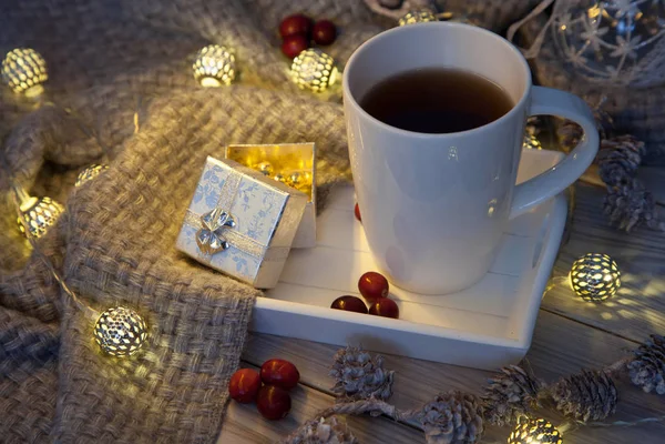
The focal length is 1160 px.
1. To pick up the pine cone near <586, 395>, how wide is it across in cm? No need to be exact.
2 cm
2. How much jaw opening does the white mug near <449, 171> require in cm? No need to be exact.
10 cm
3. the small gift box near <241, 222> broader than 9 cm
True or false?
false
